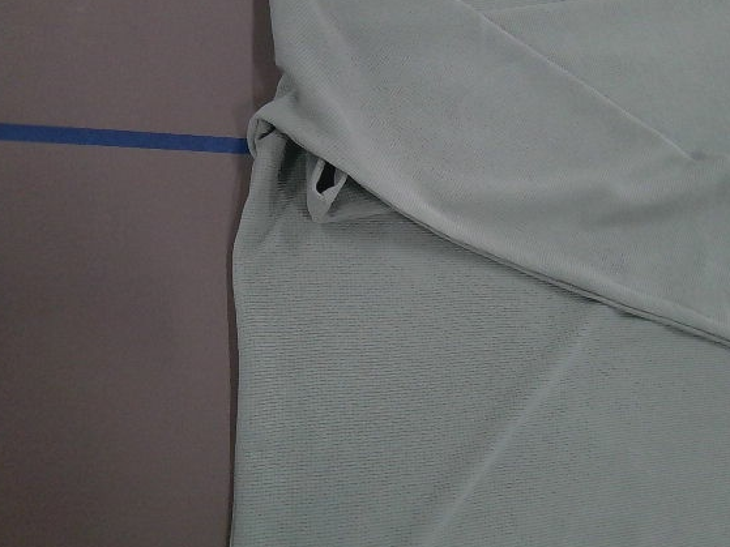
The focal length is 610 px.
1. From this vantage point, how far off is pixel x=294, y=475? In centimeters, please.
I'd say 33.5 cm.
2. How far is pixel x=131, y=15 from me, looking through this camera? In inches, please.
The camera is 14.5 in from pixel x=131, y=15.
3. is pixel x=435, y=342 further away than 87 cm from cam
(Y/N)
N
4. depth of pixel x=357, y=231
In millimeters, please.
I'd estimate 373 mm.
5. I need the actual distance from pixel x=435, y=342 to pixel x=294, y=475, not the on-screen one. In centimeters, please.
Looks like 11.2 cm.
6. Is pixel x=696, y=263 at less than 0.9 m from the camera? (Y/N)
Y
